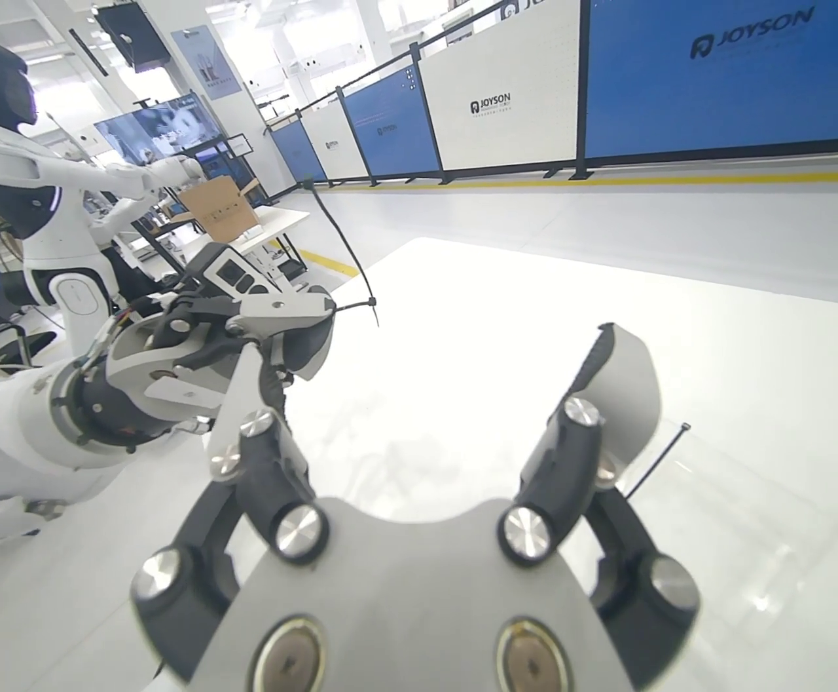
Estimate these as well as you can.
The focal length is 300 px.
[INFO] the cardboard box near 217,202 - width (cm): 23.5
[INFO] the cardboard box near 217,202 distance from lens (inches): 54.1
